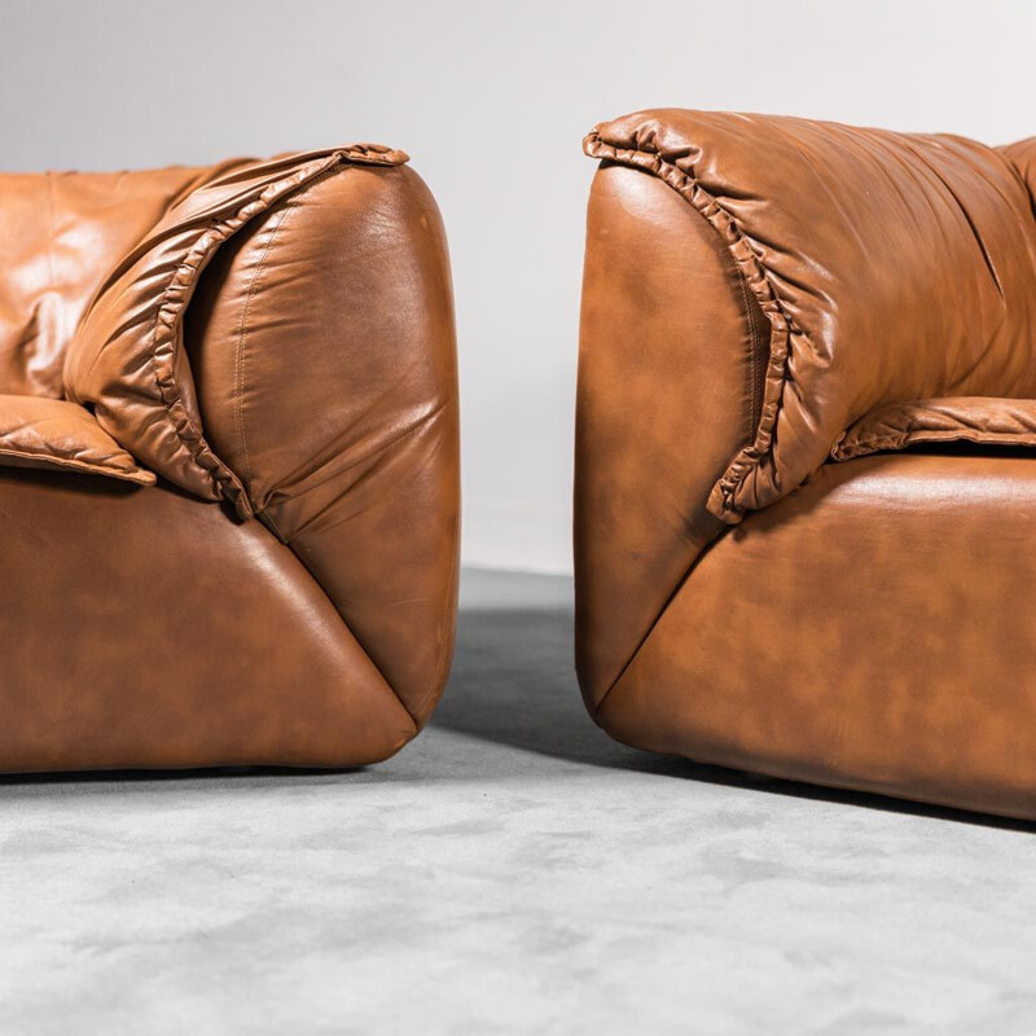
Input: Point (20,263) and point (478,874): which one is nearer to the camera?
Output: Point (478,874)
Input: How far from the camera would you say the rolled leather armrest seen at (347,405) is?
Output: Approx. 7.3 feet
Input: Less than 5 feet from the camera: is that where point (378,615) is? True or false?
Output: False
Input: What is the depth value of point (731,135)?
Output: Approx. 7.3 feet
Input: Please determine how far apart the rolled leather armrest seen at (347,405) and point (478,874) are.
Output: Approx. 1.7 feet
